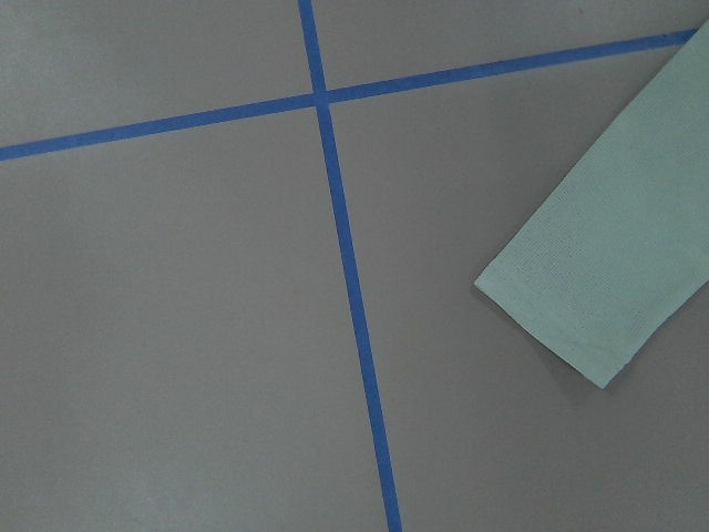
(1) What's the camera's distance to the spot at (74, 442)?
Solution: About 0.378 m from the camera.
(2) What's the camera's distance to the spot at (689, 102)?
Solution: About 0.384 m from the camera.
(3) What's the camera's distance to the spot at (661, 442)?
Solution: About 0.376 m from the camera.
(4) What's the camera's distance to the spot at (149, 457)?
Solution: About 0.378 m from the camera.
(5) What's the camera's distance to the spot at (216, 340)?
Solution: About 0.380 m from the camera.
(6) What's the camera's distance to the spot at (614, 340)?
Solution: About 0.378 m from the camera.
